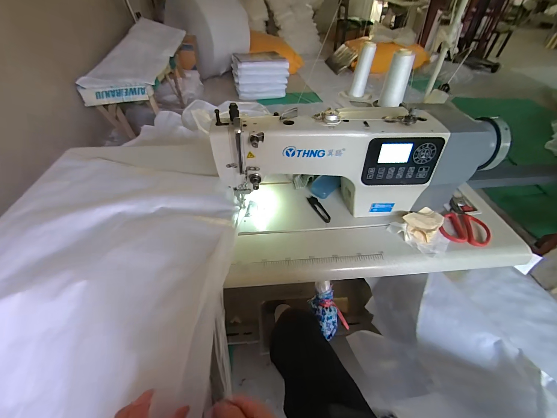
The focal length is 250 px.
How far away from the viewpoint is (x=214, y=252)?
0.530 m

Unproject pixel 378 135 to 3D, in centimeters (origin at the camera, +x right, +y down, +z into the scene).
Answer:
(18.9, -13.9, 47.4)

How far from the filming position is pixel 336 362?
0.567 m

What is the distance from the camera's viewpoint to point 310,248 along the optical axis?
55.1 cm

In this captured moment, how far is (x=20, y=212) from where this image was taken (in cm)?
57.1

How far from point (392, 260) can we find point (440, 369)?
1.211ft

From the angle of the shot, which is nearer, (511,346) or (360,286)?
(511,346)

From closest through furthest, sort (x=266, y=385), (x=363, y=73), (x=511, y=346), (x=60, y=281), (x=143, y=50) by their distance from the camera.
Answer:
1. (x=60, y=281)
2. (x=511, y=346)
3. (x=363, y=73)
4. (x=266, y=385)
5. (x=143, y=50)

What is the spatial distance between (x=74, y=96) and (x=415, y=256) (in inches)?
93.86

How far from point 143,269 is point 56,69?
6.709 ft

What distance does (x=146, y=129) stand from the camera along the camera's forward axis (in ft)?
5.907

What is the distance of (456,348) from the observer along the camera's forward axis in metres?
0.625

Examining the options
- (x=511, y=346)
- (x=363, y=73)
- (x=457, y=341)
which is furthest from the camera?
(x=363, y=73)

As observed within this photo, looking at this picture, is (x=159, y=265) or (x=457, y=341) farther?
(x=457, y=341)

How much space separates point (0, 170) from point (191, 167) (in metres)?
1.549

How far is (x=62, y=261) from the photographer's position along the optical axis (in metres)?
0.498

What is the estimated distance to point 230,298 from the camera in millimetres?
1221

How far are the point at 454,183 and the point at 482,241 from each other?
5.75 inches

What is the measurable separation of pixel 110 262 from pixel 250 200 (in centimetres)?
33.3

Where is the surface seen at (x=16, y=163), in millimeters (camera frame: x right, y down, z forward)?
(-1622, -283, 1555)

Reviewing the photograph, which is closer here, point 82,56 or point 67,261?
point 67,261

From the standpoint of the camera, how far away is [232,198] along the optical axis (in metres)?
0.655

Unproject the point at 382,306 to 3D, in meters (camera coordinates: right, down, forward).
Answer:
(0.378, 0.355, 0.910)
